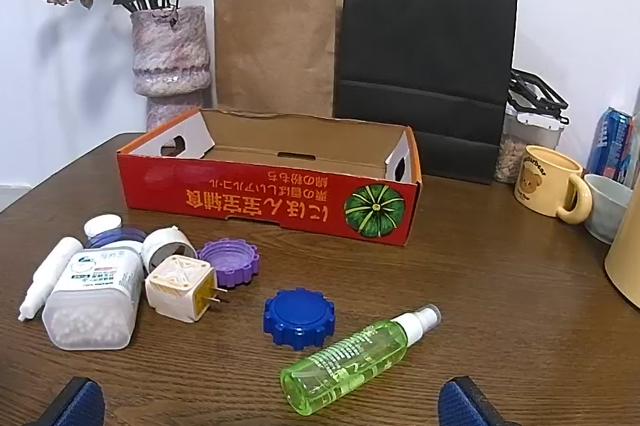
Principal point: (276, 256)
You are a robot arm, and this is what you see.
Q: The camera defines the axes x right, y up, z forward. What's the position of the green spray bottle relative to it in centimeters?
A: [4.8, -6.0, 23.1]
